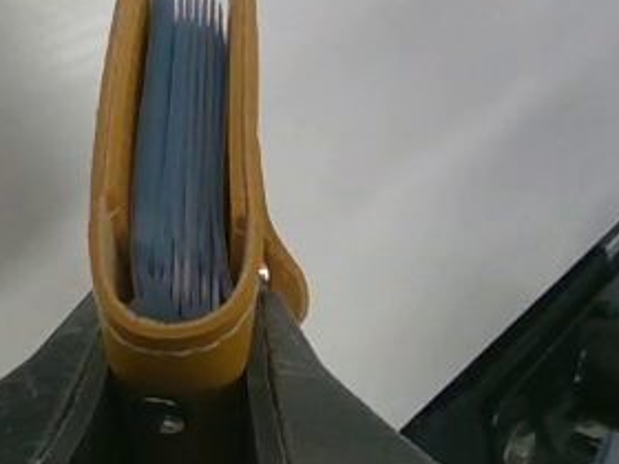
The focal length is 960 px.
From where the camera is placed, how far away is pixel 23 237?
243 millimetres

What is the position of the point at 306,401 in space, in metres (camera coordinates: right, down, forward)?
(-0.001, 0.017, 0.096)

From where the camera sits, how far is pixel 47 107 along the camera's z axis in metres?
0.241

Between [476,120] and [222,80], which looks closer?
[222,80]

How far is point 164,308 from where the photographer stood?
10.2 cm

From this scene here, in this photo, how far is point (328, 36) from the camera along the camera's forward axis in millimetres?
324

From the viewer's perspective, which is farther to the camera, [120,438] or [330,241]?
[330,241]

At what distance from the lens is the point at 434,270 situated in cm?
40.8

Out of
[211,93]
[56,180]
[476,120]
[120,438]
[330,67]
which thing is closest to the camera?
[120,438]

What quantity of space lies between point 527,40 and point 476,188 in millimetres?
72

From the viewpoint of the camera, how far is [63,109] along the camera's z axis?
0.246m

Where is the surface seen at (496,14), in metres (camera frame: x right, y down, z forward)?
(0.078, -0.092, 0.408)

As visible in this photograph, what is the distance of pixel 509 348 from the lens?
474 millimetres

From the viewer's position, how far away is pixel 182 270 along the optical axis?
0.105m

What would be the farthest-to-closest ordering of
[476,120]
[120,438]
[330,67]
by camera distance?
[476,120]
[330,67]
[120,438]

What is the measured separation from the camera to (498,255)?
0.451 metres

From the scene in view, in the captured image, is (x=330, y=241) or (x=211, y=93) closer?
(x=211, y=93)

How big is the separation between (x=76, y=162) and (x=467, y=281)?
0.227 metres

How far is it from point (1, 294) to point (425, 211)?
0.655ft

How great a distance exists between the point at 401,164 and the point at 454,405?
0.413ft

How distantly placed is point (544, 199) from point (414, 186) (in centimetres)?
12.0

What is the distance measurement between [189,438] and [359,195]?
0.251m

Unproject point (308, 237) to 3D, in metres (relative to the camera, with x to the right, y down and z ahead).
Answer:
(-0.001, 0.002, 0.336)
